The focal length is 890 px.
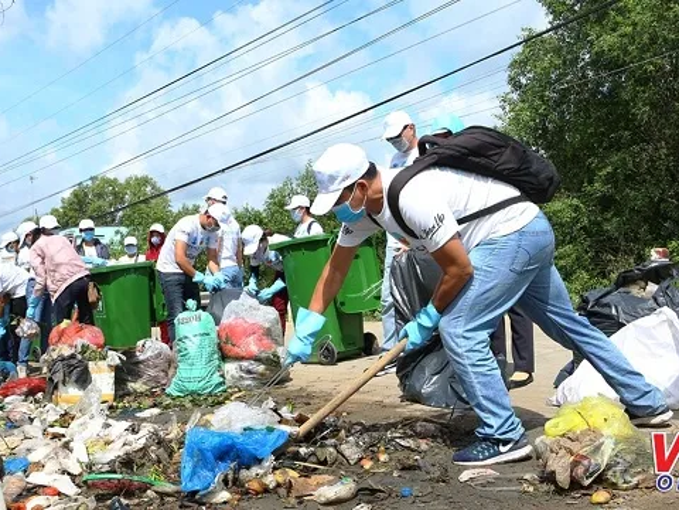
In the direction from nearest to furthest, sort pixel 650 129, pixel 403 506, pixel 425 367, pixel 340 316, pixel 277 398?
pixel 403 506, pixel 425 367, pixel 277 398, pixel 340 316, pixel 650 129

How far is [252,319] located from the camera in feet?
22.5

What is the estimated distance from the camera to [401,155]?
21.3 ft

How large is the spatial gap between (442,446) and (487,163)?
4.60ft

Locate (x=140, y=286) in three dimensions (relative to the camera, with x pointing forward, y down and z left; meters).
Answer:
(8.69, 0.31, 1.95)

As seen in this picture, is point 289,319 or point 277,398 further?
point 289,319

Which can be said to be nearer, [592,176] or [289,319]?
[289,319]

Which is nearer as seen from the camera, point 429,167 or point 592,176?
point 429,167

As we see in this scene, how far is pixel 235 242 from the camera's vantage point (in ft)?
26.8

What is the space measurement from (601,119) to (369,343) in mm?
12065

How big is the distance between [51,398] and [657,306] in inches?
167

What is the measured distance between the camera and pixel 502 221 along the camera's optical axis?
391 cm

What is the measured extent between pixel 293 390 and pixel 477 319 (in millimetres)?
2942

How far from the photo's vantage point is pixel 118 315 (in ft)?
28.0

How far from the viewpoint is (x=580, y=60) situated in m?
18.6

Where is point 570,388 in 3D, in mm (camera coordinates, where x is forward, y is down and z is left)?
(4813, 723, -1251)

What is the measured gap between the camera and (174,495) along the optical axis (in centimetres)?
379

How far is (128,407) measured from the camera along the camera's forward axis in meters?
6.24

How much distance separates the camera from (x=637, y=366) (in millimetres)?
4610

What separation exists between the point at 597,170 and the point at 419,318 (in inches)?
590

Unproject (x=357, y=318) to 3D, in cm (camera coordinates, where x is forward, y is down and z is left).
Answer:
(780, 55, -16)

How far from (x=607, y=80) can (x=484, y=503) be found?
52.1ft

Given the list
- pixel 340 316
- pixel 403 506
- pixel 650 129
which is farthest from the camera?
pixel 650 129
